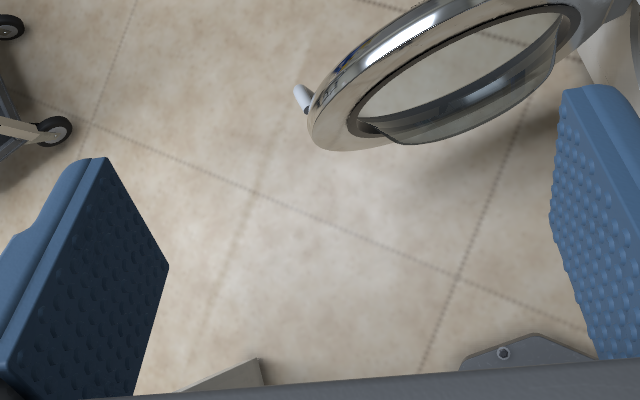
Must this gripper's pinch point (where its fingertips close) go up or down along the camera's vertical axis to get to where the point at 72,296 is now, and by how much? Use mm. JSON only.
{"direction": "down", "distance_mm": 20}

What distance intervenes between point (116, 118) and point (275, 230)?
21.33 inches

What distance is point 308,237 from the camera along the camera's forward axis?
1330mm

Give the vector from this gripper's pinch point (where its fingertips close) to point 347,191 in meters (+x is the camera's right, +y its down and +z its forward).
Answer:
(0.059, -0.017, 1.179)

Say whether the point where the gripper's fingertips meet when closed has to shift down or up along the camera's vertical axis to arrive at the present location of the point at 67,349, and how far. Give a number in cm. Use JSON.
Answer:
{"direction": "down", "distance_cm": 2.9}

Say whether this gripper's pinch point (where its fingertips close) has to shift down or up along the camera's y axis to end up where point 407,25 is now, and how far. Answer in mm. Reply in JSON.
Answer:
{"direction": "up", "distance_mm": 185}

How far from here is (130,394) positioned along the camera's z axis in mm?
123

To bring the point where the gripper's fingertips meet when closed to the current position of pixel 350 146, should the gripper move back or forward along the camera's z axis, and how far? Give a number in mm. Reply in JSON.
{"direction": "forward", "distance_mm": 798}

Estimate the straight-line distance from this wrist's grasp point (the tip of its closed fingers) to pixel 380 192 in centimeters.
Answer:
116.3

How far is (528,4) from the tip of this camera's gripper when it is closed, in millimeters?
603

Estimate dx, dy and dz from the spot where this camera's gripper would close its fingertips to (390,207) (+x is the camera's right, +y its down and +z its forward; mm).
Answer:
(153, 19, 1146)

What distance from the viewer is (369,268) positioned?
128.1 centimetres

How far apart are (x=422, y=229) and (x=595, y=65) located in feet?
1.532

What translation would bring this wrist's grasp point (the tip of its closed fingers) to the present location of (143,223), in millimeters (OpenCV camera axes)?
(-46, 8, 8)

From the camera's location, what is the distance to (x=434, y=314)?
4.039 ft

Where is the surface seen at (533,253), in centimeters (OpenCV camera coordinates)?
(43.9, 11.0, 118.1)

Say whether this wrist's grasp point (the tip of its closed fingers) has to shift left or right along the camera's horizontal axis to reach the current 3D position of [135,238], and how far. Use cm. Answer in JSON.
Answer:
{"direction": "left", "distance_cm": 4.6}

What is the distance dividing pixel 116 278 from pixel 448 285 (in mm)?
1161

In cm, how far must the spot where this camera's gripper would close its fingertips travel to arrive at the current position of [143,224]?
4.8

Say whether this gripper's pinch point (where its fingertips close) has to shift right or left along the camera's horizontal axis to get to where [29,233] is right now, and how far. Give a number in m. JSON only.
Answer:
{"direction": "left", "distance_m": 0.059}
